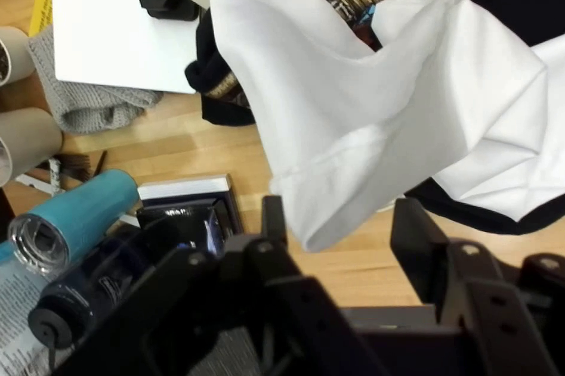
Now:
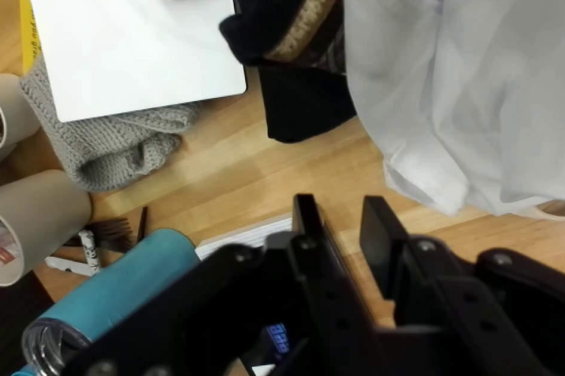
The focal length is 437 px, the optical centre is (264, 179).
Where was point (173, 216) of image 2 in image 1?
[125, 162]
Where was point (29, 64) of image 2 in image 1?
[36, 27]
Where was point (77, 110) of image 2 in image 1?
[74, 75]
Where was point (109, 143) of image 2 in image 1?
[89, 101]
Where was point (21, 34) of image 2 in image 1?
[35, 2]
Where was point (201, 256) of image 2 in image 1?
[140, 194]
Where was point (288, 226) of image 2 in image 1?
[206, 185]
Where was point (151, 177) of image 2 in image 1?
[114, 131]
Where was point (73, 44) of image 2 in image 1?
[78, 27]
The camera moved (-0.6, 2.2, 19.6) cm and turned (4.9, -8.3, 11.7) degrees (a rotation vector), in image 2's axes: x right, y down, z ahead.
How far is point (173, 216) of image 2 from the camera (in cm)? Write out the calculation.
In image 1: (125, 162)
Lens distortion: small
Without the rotation = (125, 162) rotated by (-4.9, 8.3, -11.7) degrees = (195, 220)
Disparity in x = 195 - 173 = 22 px
Pixels from centre = 195 - 264 = -69 px
Depth = (focal length * move right - pixels from centre * move ahead) / disparity = (437 * (-0.6) - (-69) * 19.6) / 22 = (-262.2 - (-1352.4)) / 22 = 1090.2 / 22 = 49.6 cm
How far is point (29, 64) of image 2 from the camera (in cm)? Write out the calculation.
In image 1: (36, 27)
Lens distortion: small
Without the rotation = (36, 27) rotated by (-4.9, 8.3, -11.7) degrees = (95, 114)
Disparity in x = 95 - 29 = 66 px
Pixels from centre = 95 - 264 = -169 px
Depth = (focal length * move right - pixels from centre * move ahead) / disparity = (437 * (-0.6) - (-169) * 19.6) / 66 = (-262.2 - (-3312.4)) / 66 = 3050.2 / 66 = 46.2 cm
